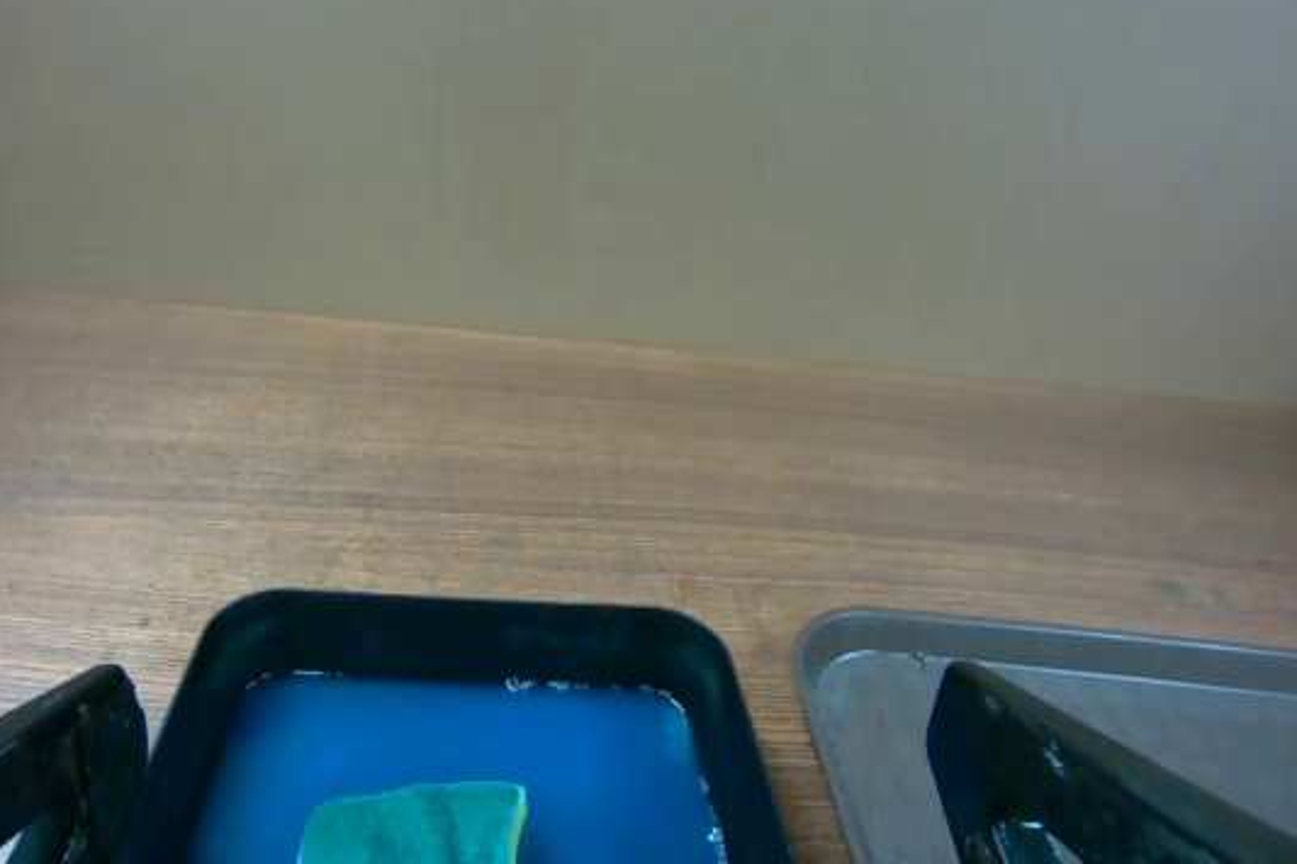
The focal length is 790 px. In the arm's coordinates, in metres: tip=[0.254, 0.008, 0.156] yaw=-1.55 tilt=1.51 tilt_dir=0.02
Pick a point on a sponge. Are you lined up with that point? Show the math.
Sponge: pixel (417, 823)
Spot straight below the gripper: below the picture
Offset right in the picture: about -0.019 m
Offset up in the picture: about 0.074 m
Picture right, in the arm's axes = (cos(yaw), sin(yaw)) = (cos(-1.55), sin(-1.55)) = (0.021, -1.000)
Picture up, in the arm's axes = (-sin(yaw), cos(yaw)) = (1.000, 0.021)
Move = offset right * picture right + offset up * picture up = -0.019 * (0.021, -1.000) + 0.074 * (1.000, 0.021) = (0.074, 0.021) m
New position = tip + move = (0.254, 0.008) + (0.074, 0.021) = (0.328, 0.029) m
Length of the move = sqrt(0.074^2 + 0.021^2) = 0.077 m
Lined up (within 0.02 m)? 0.077 >= 0.02, so no
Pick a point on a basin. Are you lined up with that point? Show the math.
Basin: pixel (465, 634)
Spot straight below the gripper: below the picture
Offset right in the picture: about -0.013 m
Offset up in the picture: about 0.153 m
Picture right, in the arm's axes = (cos(yaw), sin(yaw)) = (cos(-1.55), sin(-1.55)) = (0.021, -1.000)
Picture up, in the arm's axes = (-sin(yaw), cos(yaw)) = (1.000, 0.021)
Move = offset right * picture right + offset up * picture up = -0.013 * (0.021, -1.000) + 0.153 * (1.000, 0.021) = (0.153, 0.016) m
New position = tip + move = (0.254, 0.008) + (0.153, 0.016) = (0.407, 0.024) m
Length of the move = sqrt(0.153^2 + 0.016^2) = 0.154 m
Lined up (within 0.02 m)? 0.154 >= 0.02, so no
